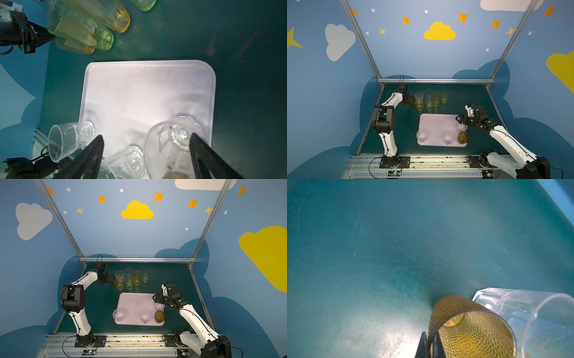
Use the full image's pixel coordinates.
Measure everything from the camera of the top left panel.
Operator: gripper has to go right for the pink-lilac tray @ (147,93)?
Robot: Yep
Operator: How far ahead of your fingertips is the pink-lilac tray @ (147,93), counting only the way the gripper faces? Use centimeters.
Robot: 14.3 centimeters
